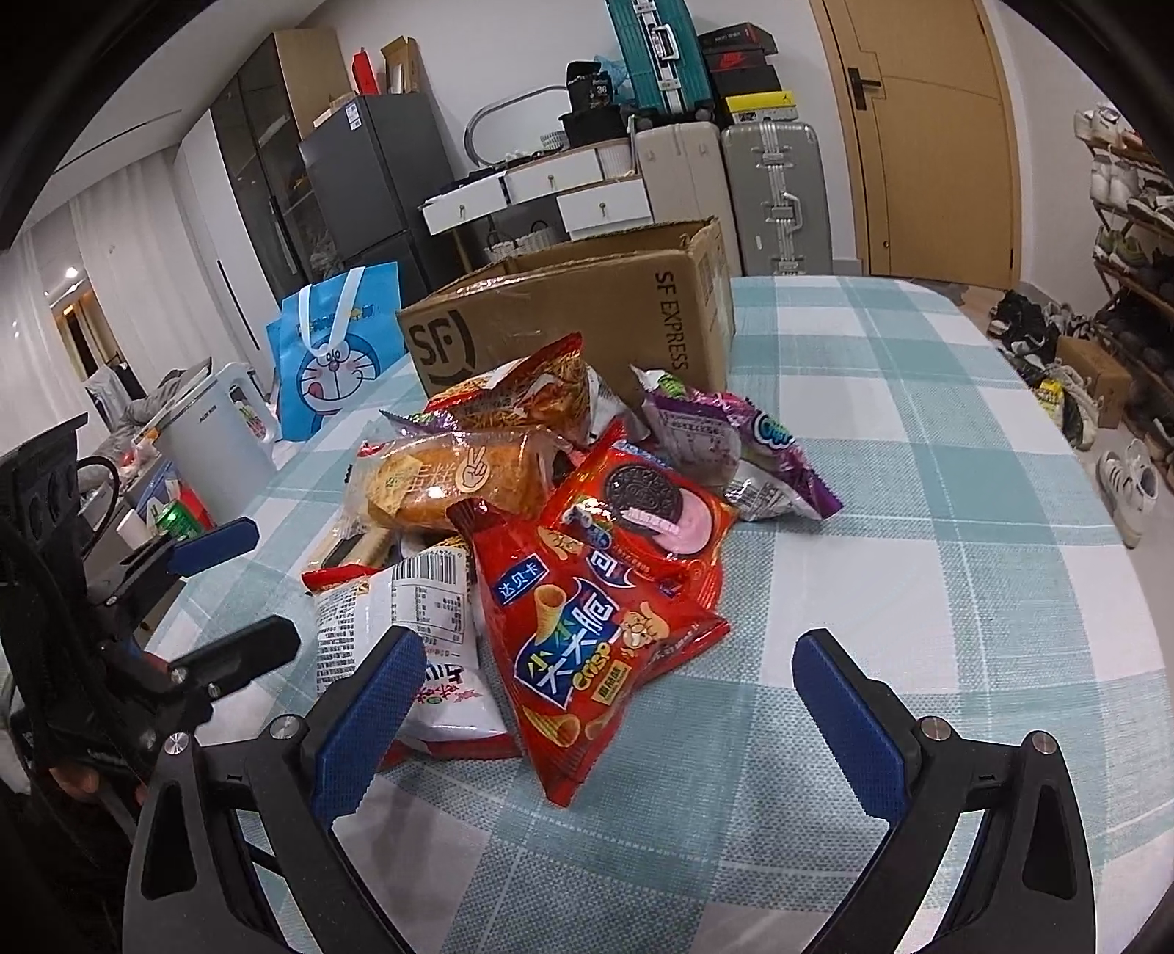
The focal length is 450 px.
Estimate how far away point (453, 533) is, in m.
0.186
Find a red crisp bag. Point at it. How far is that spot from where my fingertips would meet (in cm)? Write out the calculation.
Where the fingertips would meet: pixel (612, 632), depth ≈ 12.9 cm
Red crisp bag: pixel (625, 501), depth ≈ 16.2 cm
Forward = object depth − fingertip depth = 16.2 − 12.9 = 3.3 cm
Right of the fingertips ≈ 0.5 cm
Down from the fingertips ≈ -3.9 cm
Distance = √(forward² + right² + down²) = √(3.3² + 0.5² + (-3.9)²) = 5.1 cm
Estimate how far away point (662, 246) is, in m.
0.312
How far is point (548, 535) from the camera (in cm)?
13.2
